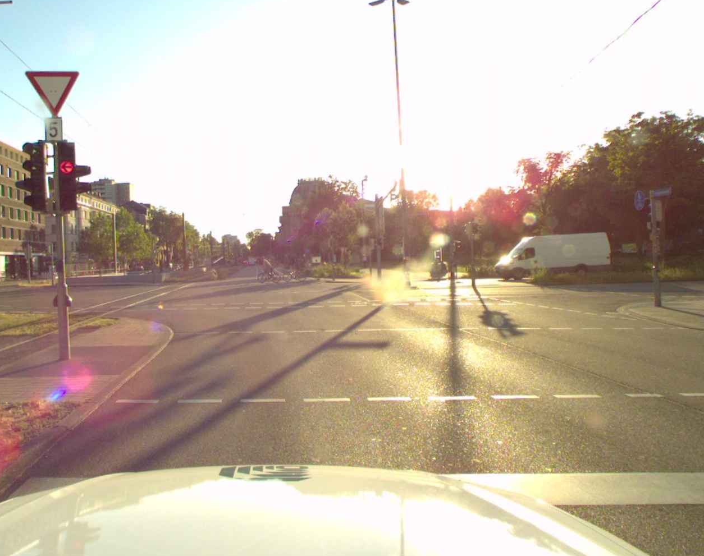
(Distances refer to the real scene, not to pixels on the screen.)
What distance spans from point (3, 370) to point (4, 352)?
6.88 feet

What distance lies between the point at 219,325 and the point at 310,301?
7.92m

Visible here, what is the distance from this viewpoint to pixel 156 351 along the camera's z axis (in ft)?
29.6

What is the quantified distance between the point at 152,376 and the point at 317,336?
4.39m

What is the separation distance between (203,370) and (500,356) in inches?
178

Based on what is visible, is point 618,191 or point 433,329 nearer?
point 433,329

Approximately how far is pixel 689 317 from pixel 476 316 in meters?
4.88

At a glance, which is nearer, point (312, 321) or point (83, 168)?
point (83, 168)

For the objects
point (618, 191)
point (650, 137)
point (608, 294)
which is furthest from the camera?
point (618, 191)

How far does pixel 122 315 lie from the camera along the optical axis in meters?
15.7

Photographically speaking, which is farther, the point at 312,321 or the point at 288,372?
the point at 312,321

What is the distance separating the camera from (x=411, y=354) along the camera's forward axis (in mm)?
9036

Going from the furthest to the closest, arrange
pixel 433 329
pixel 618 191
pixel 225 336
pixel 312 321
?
pixel 618 191 → pixel 312 321 → pixel 433 329 → pixel 225 336

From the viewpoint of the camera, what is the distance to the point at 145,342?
9985mm

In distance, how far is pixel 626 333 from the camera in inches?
478

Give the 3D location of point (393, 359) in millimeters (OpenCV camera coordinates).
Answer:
(531, 1213, 8511)

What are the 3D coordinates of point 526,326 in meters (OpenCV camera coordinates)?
(3.72, 1.05, 13.14)

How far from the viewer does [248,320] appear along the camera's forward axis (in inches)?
554

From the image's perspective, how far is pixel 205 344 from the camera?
984 cm

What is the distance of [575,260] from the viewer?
122ft

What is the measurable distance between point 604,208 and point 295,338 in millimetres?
58428

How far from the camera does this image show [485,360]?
28.5ft

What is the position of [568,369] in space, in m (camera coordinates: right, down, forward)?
(2.80, 1.20, 8.03)
